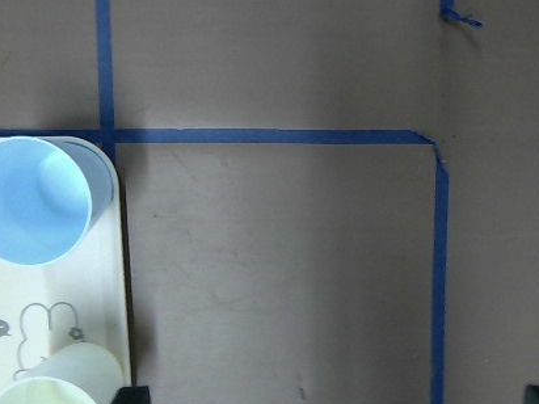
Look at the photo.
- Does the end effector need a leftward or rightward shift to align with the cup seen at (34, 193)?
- Confirmed: left.
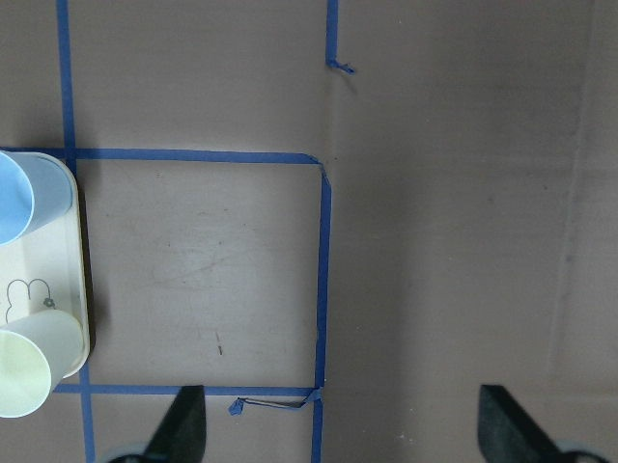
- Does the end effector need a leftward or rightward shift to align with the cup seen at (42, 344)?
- Confirmed: left.
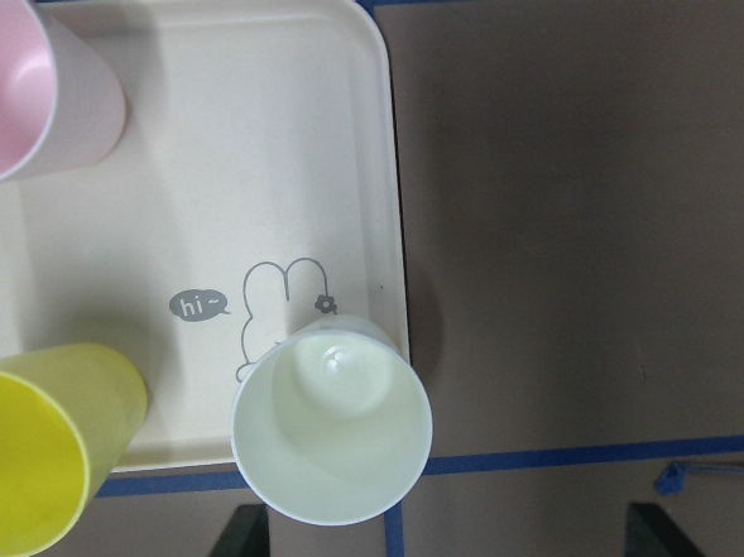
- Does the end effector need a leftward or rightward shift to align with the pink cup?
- Confirmed: left.
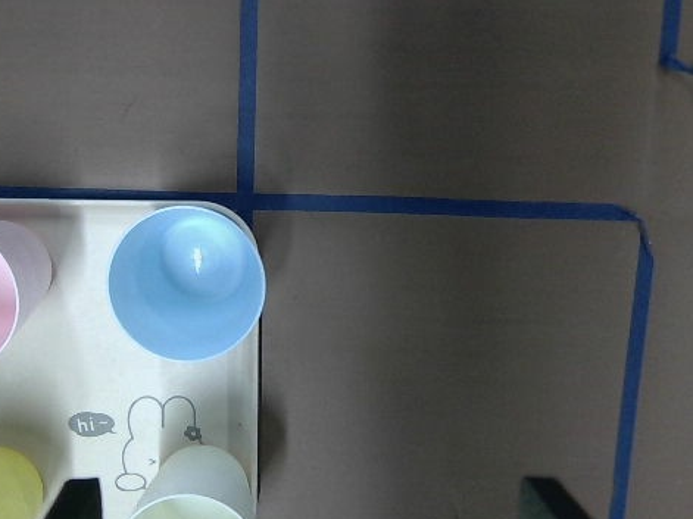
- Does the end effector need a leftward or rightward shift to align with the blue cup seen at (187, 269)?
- Confirmed: left.
